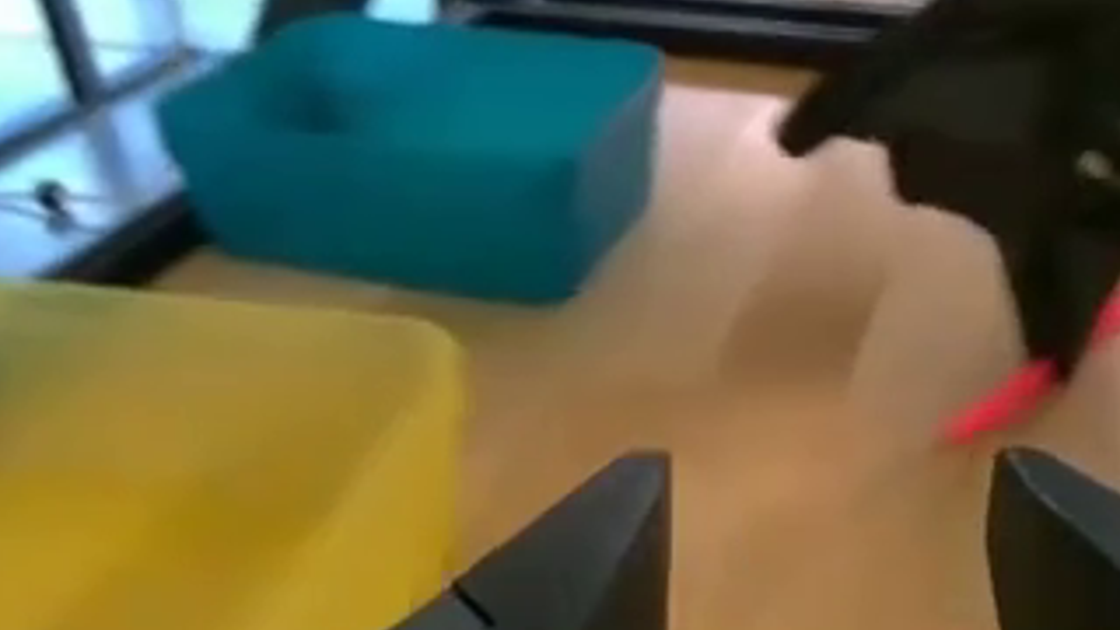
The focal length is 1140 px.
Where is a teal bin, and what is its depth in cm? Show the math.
Position in the image: (407, 152)
Edges: (163, 130), (647, 180)
Span in the image = sqrt((647 - 163)**2 + (180 - 130)**2) = 487 px
Real span ~ 20.3 cm
Depth = focal length * real span / span in the image = 1140 * 20.3 / 487 = 47.5 cm
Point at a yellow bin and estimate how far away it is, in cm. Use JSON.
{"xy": [40, 502], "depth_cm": 35.3}
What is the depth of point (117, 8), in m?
3.387
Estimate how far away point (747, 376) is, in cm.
41.2
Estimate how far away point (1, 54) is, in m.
3.264
